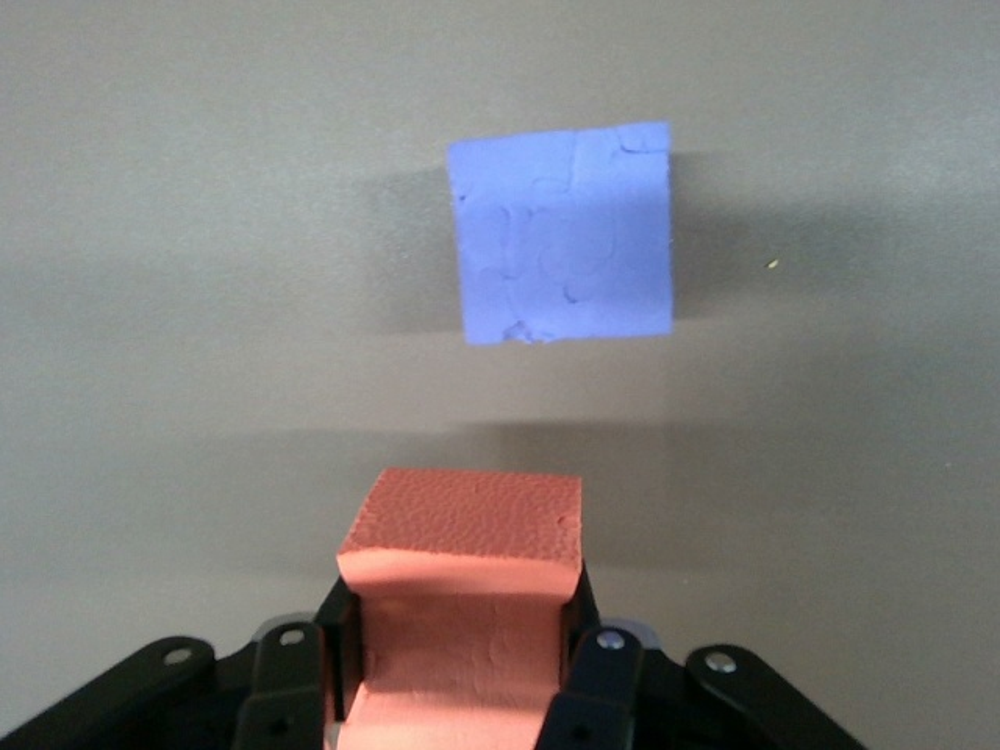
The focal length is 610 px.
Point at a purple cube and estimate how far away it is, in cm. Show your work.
Position in the image: (563, 233)
Endpoints: (457, 240), (671, 228)
Apparent span = √((671 − 457)² + (240 − 228)²) = 214 px
True span ≈ 6.0 cm
Distance = focal length × true span / apparent span = 610 × 6.0 / 214 = 17.1 cm
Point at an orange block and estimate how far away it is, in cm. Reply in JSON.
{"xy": [464, 549], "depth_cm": 13.8}
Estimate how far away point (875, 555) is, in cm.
25.0
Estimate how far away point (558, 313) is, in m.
0.174
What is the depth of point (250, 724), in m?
0.085
